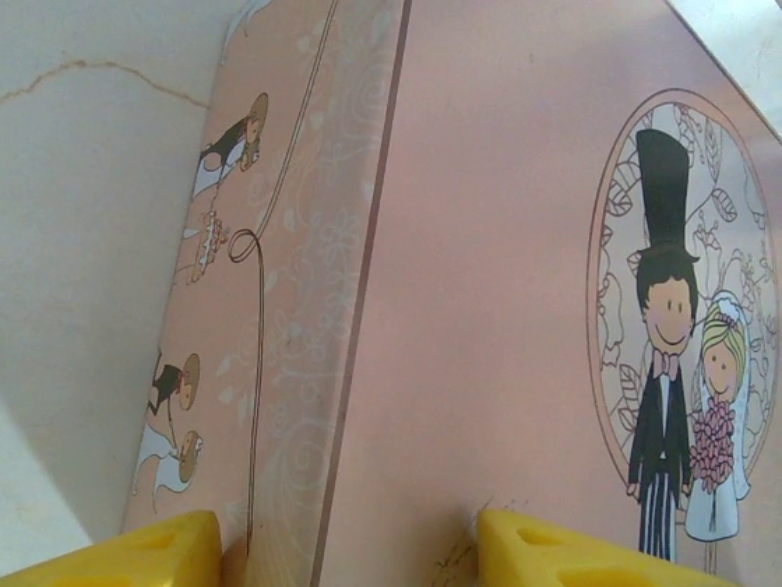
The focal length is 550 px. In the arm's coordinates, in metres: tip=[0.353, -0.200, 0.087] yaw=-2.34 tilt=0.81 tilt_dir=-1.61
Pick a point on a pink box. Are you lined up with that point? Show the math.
Pink box: at (489, 322)
Where the gripper would land, going straight down: (345, 539)
Offset right in the image ≈ 0.021 m
Offset up in the image ≈ 0.037 m
Image right, in the arm's axes = (cos(yaw), sin(yaw)) = (cos(-2.34), sin(-2.34)) = (-0.696, -0.718)
Image up, in the arm's axes = (-sin(yaw), cos(yaw)) = (0.718, -0.696)
Move = offset right × image right + offset up × image up = 0.021 × (-0.696, -0.718) + 0.037 × (0.718, -0.696) = (0.012, -0.041) m
Target = tip + move = (0.353, -0.200) + (0.012, -0.041) = (0.365, -0.241) m
Length of the move = √(0.012² + (-0.041)²) = 0.043 m
Lined up (within 0.02 m)? 0.043 ≥ 0.02, so no
